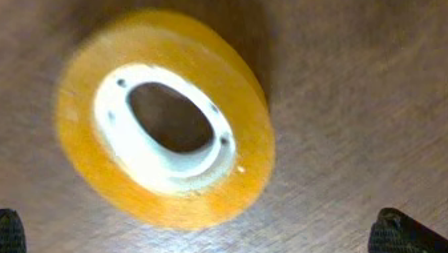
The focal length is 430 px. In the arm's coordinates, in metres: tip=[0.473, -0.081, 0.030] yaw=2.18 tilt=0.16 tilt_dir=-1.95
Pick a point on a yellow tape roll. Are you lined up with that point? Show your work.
Yellow tape roll: pixel (165, 117)
Spot straight below the gripper: (206, 176)
Gap right in the picture ≈ -0.014 m
Gap up in the picture ≈ 0.010 m
Picture right, in the arm's axes = (cos(yaw), sin(yaw)) = (cos(2.18), sin(2.18)) = (-0.572, 0.820)
Picture up, in the arm's axes = (-sin(yaw), cos(yaw)) = (-0.820, -0.572)
Move = gap right × picture right + gap up × picture up = -0.014 × (-0.572, 0.820) + 0.010 × (-0.820, -0.572) = (0.000, -0.017) m
New position = tip + move = (0.473, -0.081) + (0.000, -0.017) = (0.473, -0.098) m
Length of the move = √(0.000² + (-0.017)²) = 0.017 m
Lined up (within 0.02 m)? 0.017 < 0.02, so yes
